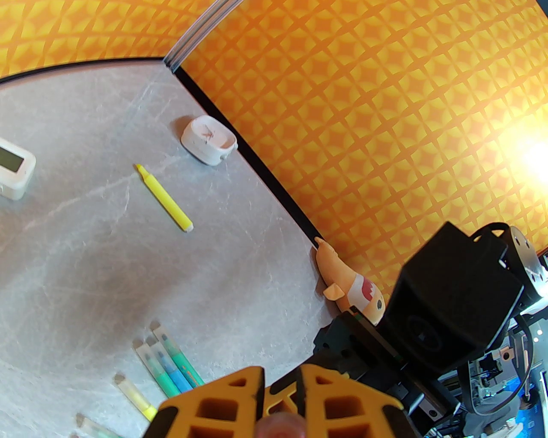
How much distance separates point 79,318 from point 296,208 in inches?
21.52

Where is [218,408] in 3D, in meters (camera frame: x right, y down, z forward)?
(-0.016, 0.052, 0.070)

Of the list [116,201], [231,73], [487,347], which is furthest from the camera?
[231,73]

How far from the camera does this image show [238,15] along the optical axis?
525 mm

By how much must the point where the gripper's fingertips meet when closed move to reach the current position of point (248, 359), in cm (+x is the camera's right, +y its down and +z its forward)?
(-2.7, 12.7, 26.7)

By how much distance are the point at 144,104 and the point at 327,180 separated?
1.425ft

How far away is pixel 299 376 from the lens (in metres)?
0.082

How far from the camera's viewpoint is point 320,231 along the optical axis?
72.5 cm

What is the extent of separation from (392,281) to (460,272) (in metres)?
0.707

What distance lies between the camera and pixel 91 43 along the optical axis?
34.3cm

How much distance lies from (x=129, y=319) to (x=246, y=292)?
192mm

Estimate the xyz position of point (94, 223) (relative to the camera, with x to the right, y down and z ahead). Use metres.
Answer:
(-0.206, -0.007, 0.283)

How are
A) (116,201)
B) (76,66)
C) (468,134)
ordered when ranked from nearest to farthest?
(116,201) < (76,66) < (468,134)

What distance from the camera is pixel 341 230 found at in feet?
2.315

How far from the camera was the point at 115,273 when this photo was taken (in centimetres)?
27.8

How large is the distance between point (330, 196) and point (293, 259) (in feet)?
0.669

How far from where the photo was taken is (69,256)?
241 millimetres

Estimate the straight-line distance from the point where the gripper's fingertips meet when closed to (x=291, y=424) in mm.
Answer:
29

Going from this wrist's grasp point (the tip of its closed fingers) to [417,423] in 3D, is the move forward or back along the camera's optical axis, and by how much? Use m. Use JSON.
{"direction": "forward", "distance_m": 0.028}

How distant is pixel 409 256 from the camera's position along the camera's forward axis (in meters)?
0.677

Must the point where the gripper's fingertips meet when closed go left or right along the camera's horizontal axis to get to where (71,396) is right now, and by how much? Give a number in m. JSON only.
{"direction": "left", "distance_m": 0.179}

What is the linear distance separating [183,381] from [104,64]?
0.552 metres

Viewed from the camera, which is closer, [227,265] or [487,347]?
[487,347]

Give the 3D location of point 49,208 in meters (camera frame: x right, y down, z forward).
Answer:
(-0.247, -0.024, 0.240)

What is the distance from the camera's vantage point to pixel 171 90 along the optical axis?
0.523 m

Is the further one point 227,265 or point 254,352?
point 227,265

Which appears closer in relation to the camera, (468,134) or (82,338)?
(82,338)
